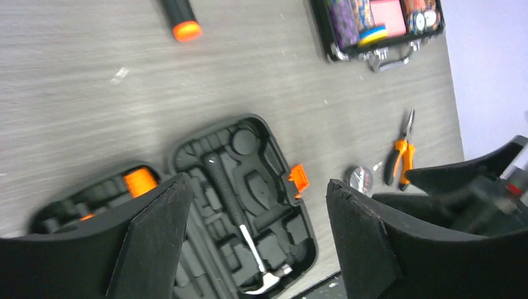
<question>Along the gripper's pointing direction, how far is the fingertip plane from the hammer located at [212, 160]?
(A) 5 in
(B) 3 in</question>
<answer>A</answer>
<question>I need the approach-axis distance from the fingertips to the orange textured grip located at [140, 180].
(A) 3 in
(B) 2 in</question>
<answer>A</answer>
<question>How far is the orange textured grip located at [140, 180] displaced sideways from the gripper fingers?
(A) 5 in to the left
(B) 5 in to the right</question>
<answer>A</answer>
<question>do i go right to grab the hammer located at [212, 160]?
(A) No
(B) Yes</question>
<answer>A</answer>
